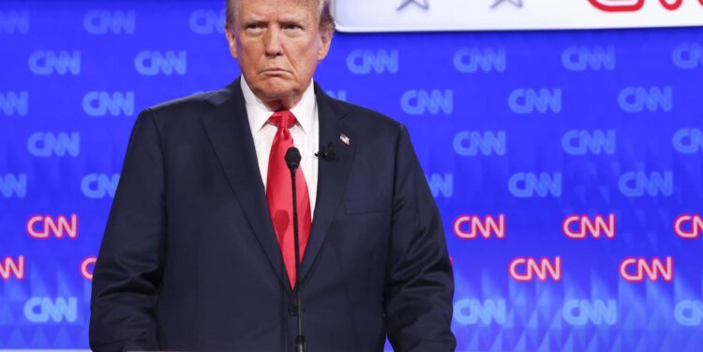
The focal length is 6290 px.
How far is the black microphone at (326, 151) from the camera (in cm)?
1013.1
